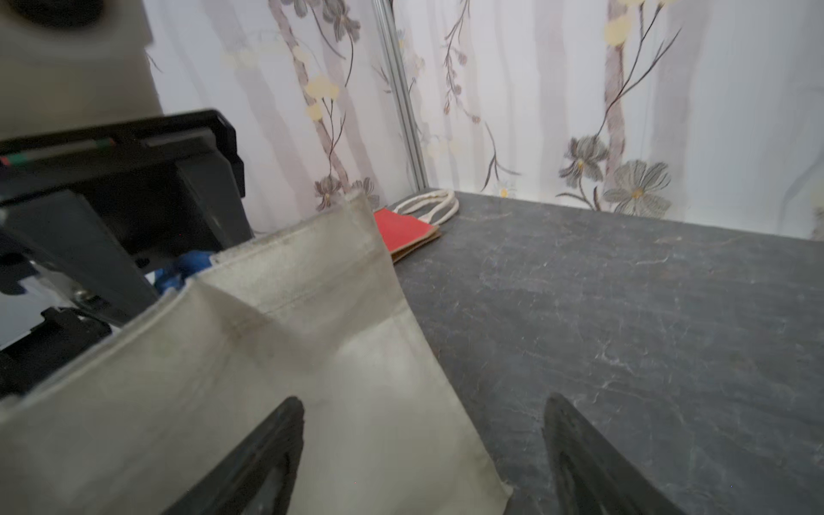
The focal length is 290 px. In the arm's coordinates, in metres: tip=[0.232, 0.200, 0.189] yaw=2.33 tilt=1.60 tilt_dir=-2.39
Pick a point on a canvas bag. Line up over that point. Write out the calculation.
Canvas bag: pixel (293, 320)
Where the gripper would land: below the image
Offset right in the image ~ -0.049 m
Offset up in the image ~ 0.031 m
Image right, in the arm's axes = (cos(yaw), sin(yaw)) = (cos(2.33), sin(2.33)) = (-0.688, 0.725)
Image up, in the arm's axes = (-sin(yaw), cos(yaw)) = (-0.725, -0.688)
Move = offset right * image right + offset up * image up = -0.049 * (-0.688, 0.725) + 0.031 * (-0.725, -0.688) = (0.011, -0.057) m
New position = tip + move = (0.232, 0.200) + (0.011, -0.057) = (0.243, 0.143) m
Distance to move = sqrt(0.011**2 + (-0.057)**2) = 0.058 m
Lined up to begin with (within 0.02 m)? 0.058 >= 0.02, so no
